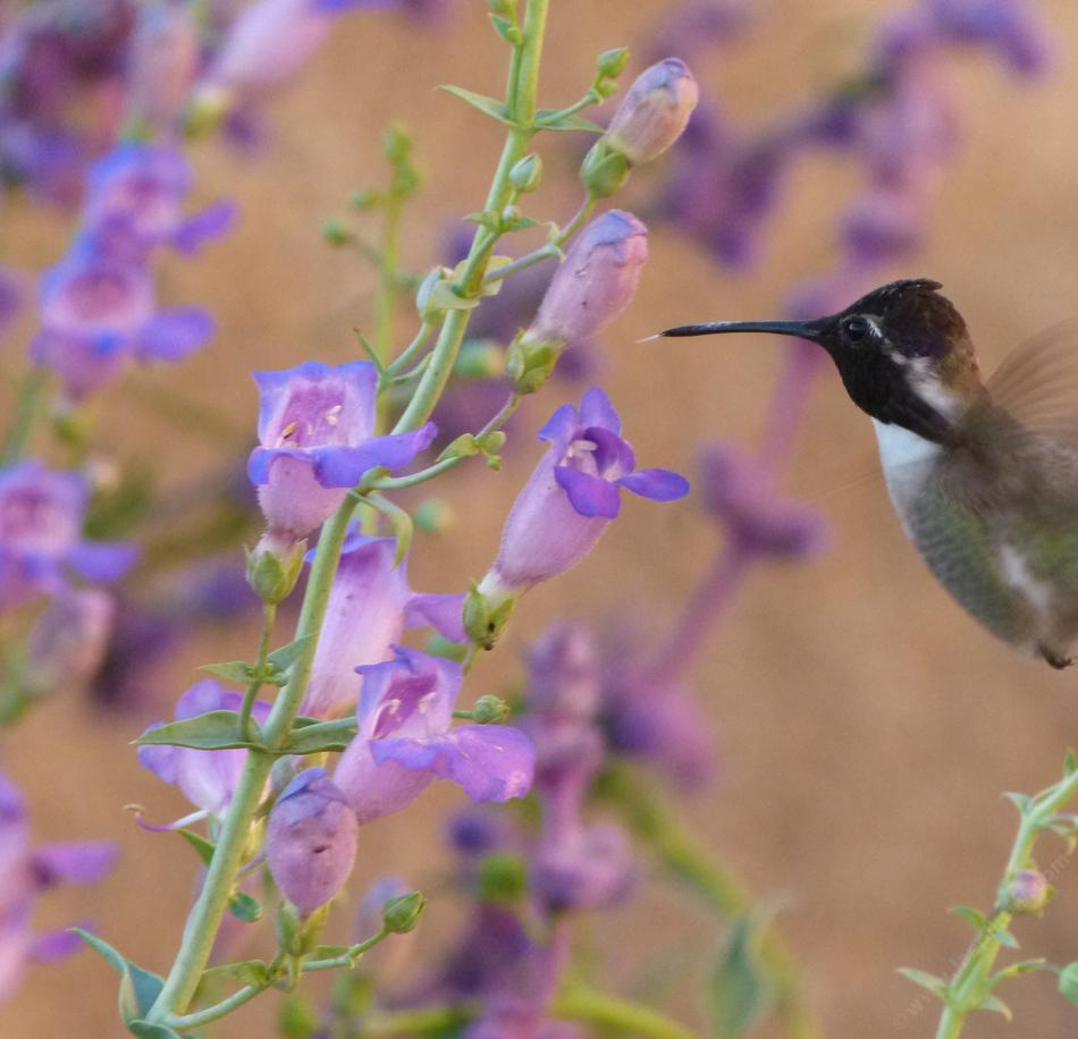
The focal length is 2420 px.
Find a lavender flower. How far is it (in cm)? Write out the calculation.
Location: (572, 497)
Endpoints: (495, 601), (620, 420)
Span in the image = √((620 - 495)² + (601 - 420)²) = 220 px
Physical span ≈ 2.6 cm
Distance = focal length × physical span / span in the image = 2420 × 2.6 / 220 = 28.6 cm
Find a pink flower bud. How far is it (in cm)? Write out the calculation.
Location: (311, 841)
Endpoints: (308, 915), (314, 768)
Span in the image = √((314 - 308)² + (915 - 768)²) = 147 px
Physical span ≈ 1.6 cm
Distance = focal length × physical span / span in the image = 2420 × 1.6 / 147 = 26.3 cm
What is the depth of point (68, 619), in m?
0.40
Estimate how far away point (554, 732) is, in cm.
40.0
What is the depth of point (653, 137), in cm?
27.6
